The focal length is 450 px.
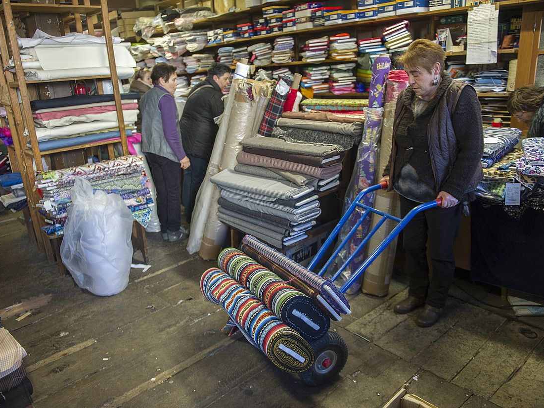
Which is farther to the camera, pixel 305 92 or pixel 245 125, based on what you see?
pixel 305 92

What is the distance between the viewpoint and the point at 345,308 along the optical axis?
203 centimetres

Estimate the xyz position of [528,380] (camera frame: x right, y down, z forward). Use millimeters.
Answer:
(1246, 854, 2187)

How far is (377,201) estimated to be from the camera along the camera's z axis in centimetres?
295

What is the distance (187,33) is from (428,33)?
3636 mm

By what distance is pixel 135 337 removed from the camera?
2.72 m

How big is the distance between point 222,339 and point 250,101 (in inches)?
70.4

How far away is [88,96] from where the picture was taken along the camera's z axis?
3505mm

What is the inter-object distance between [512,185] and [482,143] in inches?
15.1

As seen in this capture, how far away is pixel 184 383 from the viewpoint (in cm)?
231

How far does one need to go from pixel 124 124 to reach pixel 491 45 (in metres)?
3.11

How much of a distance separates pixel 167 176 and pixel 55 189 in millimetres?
976

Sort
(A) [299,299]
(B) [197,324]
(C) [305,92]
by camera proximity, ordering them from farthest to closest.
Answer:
(C) [305,92] > (B) [197,324] > (A) [299,299]

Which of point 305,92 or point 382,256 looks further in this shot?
point 305,92

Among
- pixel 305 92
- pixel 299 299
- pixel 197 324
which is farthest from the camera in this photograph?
pixel 305 92

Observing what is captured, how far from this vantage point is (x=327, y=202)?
3.35 m

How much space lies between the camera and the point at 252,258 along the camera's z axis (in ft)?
8.09

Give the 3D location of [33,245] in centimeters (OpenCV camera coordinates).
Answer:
(-224, 39, 430)

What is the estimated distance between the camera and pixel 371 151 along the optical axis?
296 centimetres

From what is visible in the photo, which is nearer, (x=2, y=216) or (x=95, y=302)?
(x=95, y=302)

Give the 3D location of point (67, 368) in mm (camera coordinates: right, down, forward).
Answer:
(-1112, 894, 2480)

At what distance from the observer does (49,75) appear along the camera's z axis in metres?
3.20

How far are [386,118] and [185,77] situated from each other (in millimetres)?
4743
